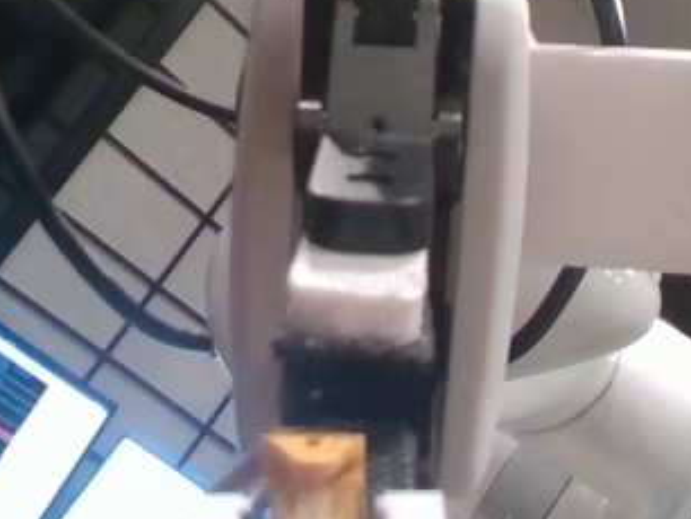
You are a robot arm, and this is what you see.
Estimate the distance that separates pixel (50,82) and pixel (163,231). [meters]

0.486 m.

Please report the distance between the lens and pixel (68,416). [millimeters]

2281 mm.

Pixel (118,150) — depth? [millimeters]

3369 mm.

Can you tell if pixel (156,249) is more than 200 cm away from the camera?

Yes.

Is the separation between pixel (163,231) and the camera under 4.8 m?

Yes.

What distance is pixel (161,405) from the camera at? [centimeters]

310.5 cm.

